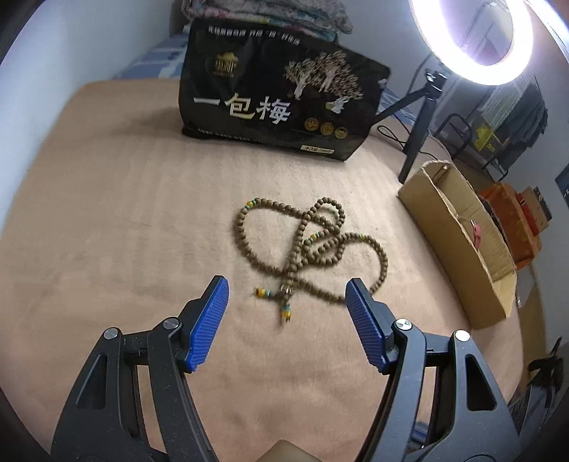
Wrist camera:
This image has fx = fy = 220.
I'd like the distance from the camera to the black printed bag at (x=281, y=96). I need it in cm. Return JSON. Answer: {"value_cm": 21.9}
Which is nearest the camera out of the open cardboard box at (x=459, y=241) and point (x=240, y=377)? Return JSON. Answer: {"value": "point (x=240, y=377)"}
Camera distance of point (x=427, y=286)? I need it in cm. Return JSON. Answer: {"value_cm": 22.3}
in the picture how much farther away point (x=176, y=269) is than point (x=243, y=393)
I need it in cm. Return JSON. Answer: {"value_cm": 3.5}
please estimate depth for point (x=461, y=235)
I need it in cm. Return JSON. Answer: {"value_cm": 20.7}
